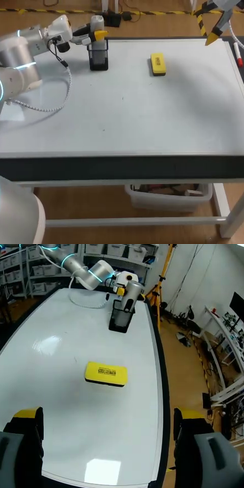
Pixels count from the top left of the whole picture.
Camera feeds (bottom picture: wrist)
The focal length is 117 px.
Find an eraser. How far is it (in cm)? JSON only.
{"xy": [105, 374], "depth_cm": 29.7}
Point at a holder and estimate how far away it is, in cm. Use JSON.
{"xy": [122, 317], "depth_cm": 38.8}
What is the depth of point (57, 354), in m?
0.34
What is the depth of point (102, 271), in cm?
38.5
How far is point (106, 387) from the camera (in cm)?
30.2
